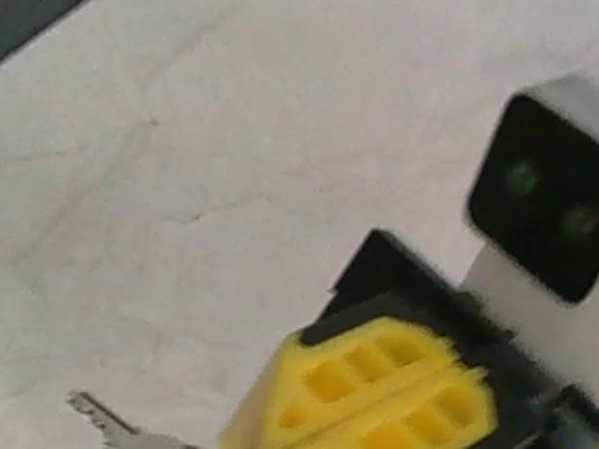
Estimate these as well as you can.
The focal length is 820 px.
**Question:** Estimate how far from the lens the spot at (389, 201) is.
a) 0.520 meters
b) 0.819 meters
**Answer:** a) 0.520 meters

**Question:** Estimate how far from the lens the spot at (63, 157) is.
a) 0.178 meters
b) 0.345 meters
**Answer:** b) 0.345 meters

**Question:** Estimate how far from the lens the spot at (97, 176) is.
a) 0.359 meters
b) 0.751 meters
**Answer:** a) 0.359 meters

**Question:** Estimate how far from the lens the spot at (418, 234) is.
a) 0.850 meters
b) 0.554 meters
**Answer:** b) 0.554 meters

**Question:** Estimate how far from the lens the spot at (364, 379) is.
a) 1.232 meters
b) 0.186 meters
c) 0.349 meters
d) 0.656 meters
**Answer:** b) 0.186 meters

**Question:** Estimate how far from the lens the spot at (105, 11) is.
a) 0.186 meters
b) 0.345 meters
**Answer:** b) 0.345 meters

